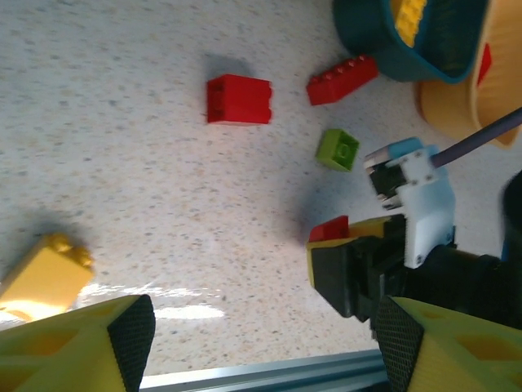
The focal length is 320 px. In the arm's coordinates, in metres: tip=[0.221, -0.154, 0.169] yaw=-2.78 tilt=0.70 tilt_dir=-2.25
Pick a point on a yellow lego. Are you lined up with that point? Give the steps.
Yellow lego: at (44, 285)
Where the gripper would land if lowered straight down: (133, 218)
Offset right in the image ≈ -0.055 m
Offset up in the image ≈ -0.025 m
Image right, in the arm's axes = (cos(yaw), sin(yaw)) = (cos(-2.78), sin(-2.78)) = (-0.935, -0.354)
Image up, in the arm's axes = (-sin(yaw), cos(yaw)) = (0.354, -0.935)
Move = offset right × image right + offset up × image up = -0.055 × (-0.935, -0.354) + (-0.025) × (0.354, -0.935) = (0.043, 0.043) m
New position = tip + move = (0.221, -0.154) + (0.043, 0.043) = (0.264, -0.111) m
Distance to move = √(0.043² + 0.043²) = 0.061 m
Lined up (within 0.02 m)? 0.061 ≥ 0.02, so no
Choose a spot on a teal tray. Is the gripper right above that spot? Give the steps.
Teal tray: at (443, 53)
Where the gripper would land if lowered straight down: (133, 218)
Offset right in the image ≈ 0.321 m
Offset up in the image ≈ 0.154 m
Image right, in the arm's axes = (cos(yaw), sin(yaw)) = (cos(-2.78), sin(-2.78)) = (-0.935, -0.354)
Image up, in the arm's axes = (-sin(yaw), cos(yaw)) = (0.354, -0.935)
Move = offset right × image right + offset up × image up = 0.321 × (-0.935, -0.354) + 0.154 × (0.354, -0.935) = (-0.246, -0.258) m
New position = tip + move = (0.221, -0.154) + (-0.246, -0.258) = (-0.025, -0.412) m
Distance to move = √((-0.246)² + (-0.258)²) = 0.356 m
Lined up (within 0.02 m)? 0.356 ≥ 0.02, so no
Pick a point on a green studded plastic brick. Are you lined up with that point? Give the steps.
Green studded plastic brick: at (338, 149)
Where the gripper would land if lowered straight down: (133, 218)
Offset right in the image ≈ 0.180 m
Offset up in the image ≈ 0.049 m
Image right, in the arm's axes = (cos(yaw), sin(yaw)) = (cos(-2.78), sin(-2.78)) = (-0.935, -0.354)
Image up, in the arm's axes = (-sin(yaw), cos(yaw)) = (0.354, -0.935)
Move = offset right × image right + offset up × image up = 0.180 × (-0.935, -0.354) + 0.049 × (0.354, -0.935) = (-0.151, -0.110) m
New position = tip + move = (0.221, -0.154) + (-0.151, -0.110) = (0.070, -0.264) m
Distance to move = √((-0.151)² + (-0.110)²) = 0.187 m
Lined up (within 0.02 m)? 0.187 ≥ 0.02, so no
